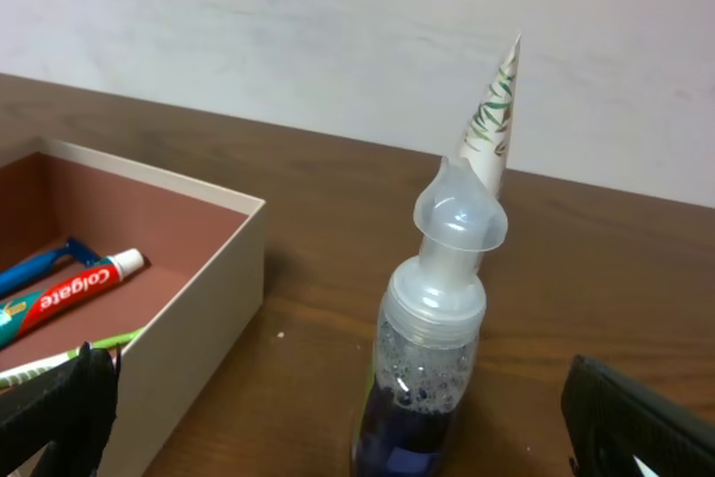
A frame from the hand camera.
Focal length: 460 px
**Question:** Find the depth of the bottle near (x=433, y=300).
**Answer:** 16.9 centimeters.

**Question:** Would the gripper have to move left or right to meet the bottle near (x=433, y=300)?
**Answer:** Right.

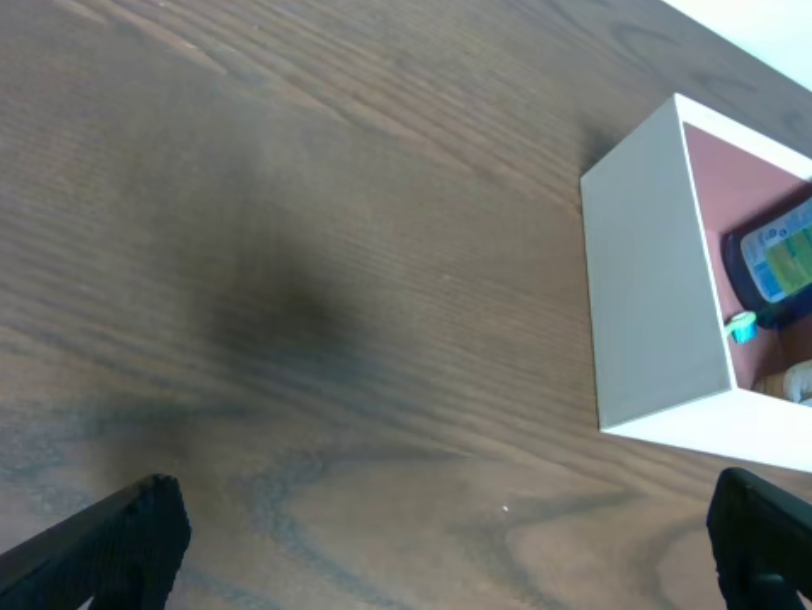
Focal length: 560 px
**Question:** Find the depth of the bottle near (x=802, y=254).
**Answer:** 37.5 centimeters.

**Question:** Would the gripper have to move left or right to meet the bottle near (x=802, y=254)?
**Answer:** Right.

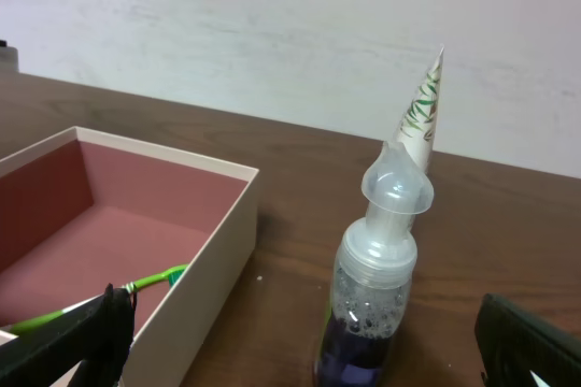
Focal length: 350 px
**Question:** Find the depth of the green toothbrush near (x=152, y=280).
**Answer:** 30.0 centimeters.

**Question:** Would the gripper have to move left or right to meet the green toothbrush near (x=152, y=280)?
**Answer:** Left.

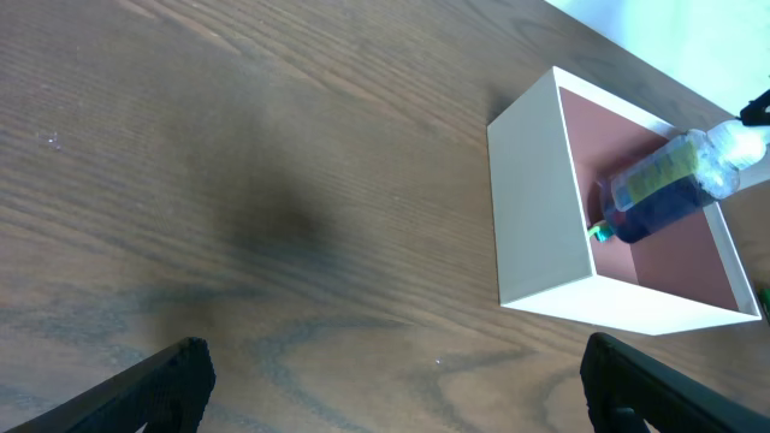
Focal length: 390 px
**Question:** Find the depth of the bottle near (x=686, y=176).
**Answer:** 34.7 centimeters.

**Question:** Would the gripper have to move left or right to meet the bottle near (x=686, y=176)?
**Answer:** Right.

